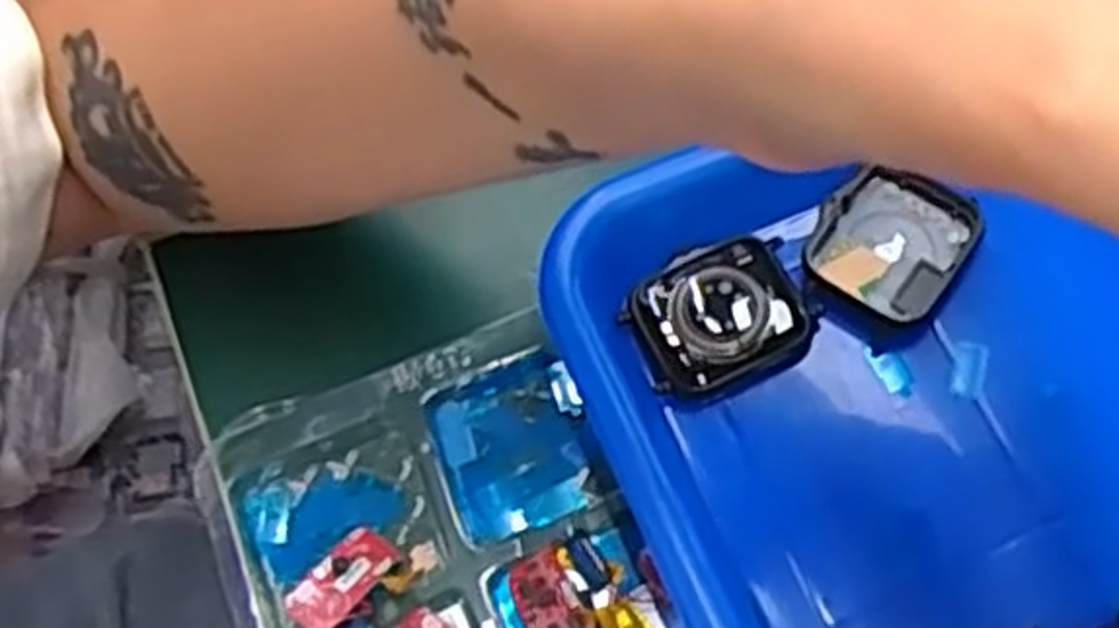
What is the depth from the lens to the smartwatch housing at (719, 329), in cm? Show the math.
Edge pixels: (644, 361), (796, 285)
Real size across the line of sight ≈ 4.4 cm
Size in the image = √((796 − 644)² + (361 − 285)²) = 170 px
Focal length ≈ 1260 px
Depth = focal length × real size / size in the image = 1260 × 4.4 / 170 = 32.6 cm
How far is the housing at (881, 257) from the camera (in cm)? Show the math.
Edge pixels: (939, 183), (855, 332)
Real size across the line of sight ≈ 4.5 cm
Size in the image = √((939 − 855)² + (332 − 183)²) = 171 px
Depth = focal length × real size / size in the image = 1260 × 4.5 / 171 = 33.2 cm
